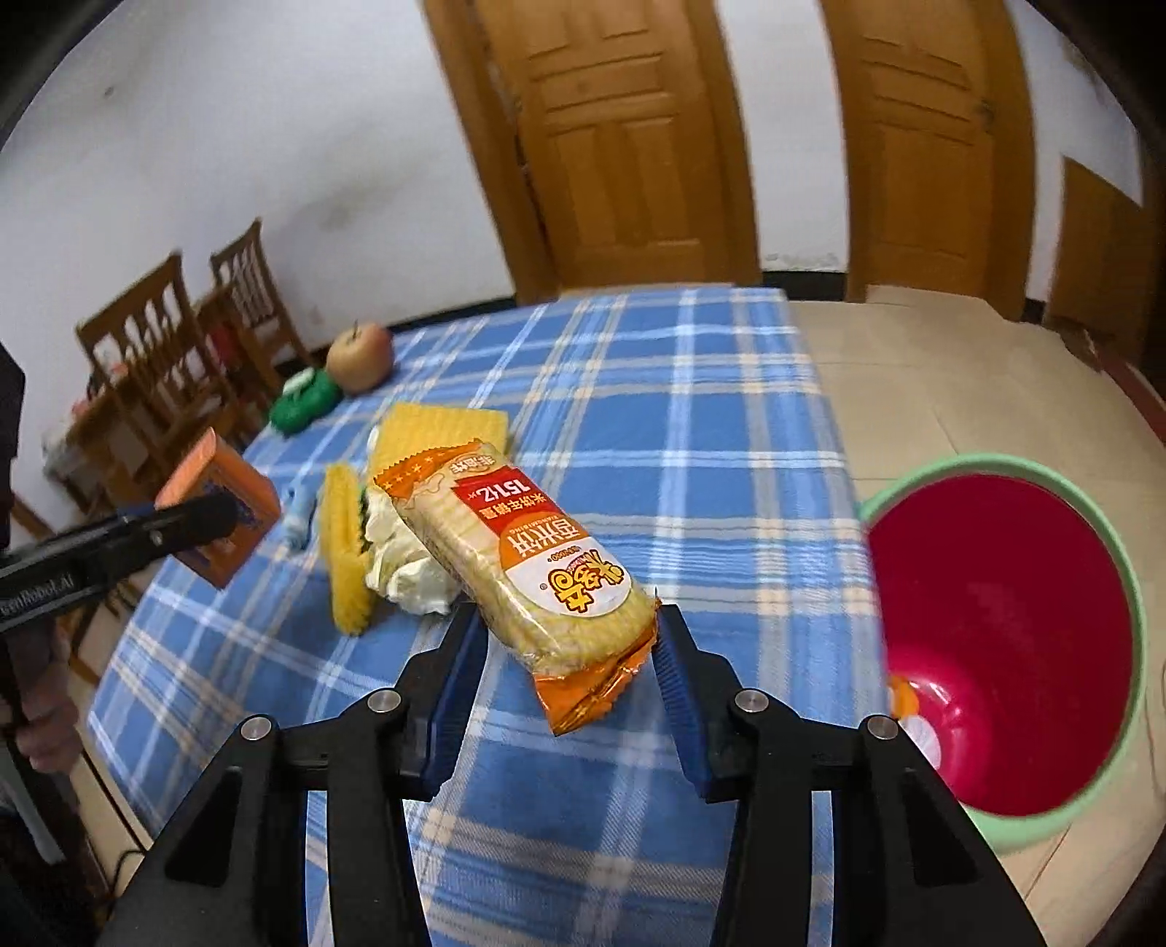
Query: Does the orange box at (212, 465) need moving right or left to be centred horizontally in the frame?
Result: right
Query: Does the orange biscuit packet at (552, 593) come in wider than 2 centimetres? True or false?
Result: True
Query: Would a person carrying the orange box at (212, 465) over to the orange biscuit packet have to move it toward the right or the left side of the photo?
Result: right
